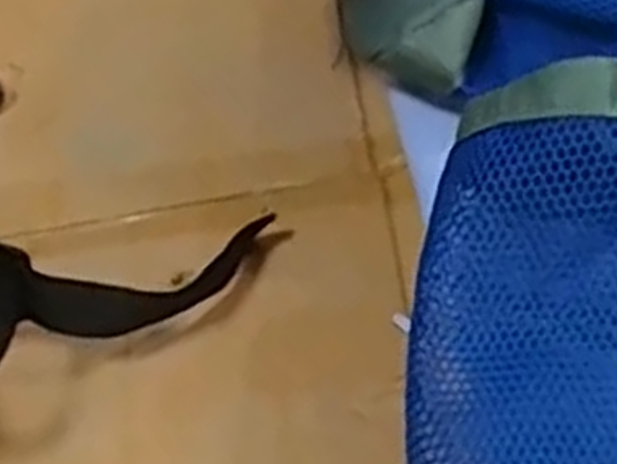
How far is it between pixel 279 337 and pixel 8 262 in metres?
0.110

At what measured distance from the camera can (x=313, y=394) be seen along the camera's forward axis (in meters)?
0.459

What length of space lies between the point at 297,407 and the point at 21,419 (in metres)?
0.110

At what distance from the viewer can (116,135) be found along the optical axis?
0.590 metres

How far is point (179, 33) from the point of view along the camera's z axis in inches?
24.13

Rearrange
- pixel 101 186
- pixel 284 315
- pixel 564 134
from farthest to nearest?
pixel 101 186 → pixel 284 315 → pixel 564 134

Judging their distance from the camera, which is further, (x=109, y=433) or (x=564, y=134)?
(x=109, y=433)

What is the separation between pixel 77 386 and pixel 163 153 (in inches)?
5.52

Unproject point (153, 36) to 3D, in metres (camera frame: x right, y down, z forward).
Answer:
(-0.080, -0.103, 0.615)

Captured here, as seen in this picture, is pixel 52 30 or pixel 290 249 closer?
pixel 290 249

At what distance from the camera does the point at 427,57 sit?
1.422 ft

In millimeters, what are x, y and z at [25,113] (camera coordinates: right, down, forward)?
(-140, -60, 593)

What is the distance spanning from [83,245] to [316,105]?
0.129m

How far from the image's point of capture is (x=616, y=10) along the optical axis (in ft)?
1.505

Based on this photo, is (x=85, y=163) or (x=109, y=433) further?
(x=85, y=163)

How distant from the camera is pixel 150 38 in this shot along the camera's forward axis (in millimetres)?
614

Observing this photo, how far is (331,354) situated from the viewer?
47.1 cm

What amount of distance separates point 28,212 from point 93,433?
5.58 inches

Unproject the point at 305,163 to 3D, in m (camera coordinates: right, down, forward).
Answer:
(-0.001, -0.033, 0.558)

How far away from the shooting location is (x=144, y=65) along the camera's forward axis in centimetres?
61.0

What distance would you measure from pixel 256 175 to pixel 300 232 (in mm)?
45

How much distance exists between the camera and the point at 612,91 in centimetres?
36.7

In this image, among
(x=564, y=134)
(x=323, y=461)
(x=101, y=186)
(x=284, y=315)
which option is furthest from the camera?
(x=101, y=186)
